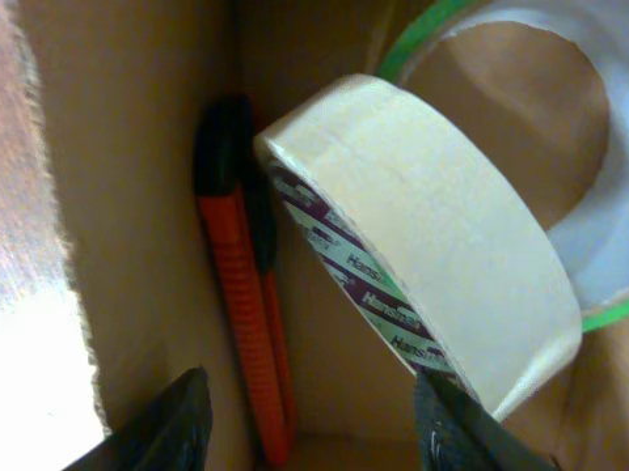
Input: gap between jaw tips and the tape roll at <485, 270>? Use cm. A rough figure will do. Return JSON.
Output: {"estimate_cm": 5}
